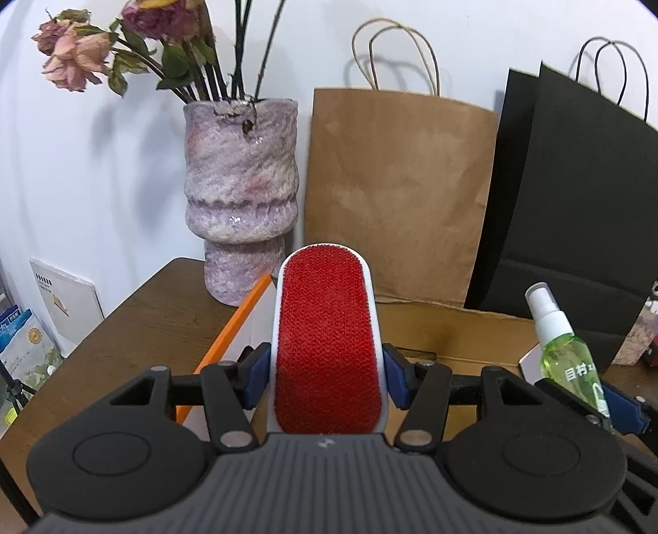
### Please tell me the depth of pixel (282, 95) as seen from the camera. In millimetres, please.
333 mm

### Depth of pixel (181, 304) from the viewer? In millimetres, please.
356 mm

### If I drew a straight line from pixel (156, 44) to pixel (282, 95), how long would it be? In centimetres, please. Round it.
18 cm

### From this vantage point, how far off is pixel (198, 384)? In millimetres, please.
91 mm

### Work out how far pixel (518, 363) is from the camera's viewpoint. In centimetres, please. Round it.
30 cm

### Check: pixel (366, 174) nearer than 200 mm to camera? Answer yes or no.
No

